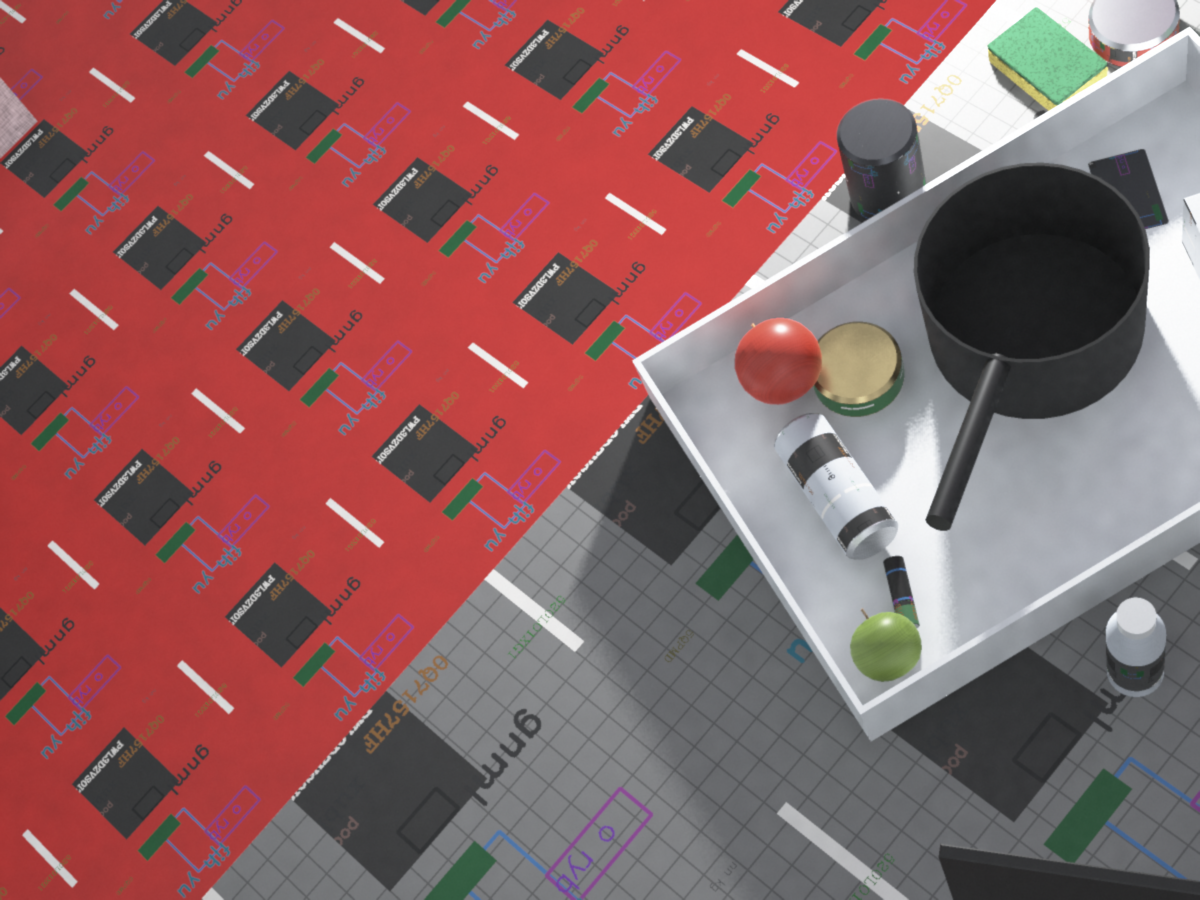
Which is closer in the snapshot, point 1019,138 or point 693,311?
point 1019,138

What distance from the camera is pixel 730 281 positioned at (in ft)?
9.586

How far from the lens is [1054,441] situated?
5.615ft

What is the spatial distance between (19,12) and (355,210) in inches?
34.18

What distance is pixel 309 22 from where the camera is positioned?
131.91 inches

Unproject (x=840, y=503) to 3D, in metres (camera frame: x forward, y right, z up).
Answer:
(1.678, 0.210, -0.047)

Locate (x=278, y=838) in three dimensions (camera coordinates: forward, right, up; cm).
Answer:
(172.9, -28.9, -34.9)

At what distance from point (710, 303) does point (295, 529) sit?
715 mm

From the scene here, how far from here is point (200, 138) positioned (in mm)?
3296

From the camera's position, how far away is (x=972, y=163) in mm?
1771

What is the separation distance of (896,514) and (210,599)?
1.466 m

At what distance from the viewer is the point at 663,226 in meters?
2.994

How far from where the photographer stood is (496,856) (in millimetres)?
1673

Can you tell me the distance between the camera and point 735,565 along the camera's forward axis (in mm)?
1738

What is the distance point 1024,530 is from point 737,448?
0.896 ft

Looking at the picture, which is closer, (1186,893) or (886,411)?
(1186,893)
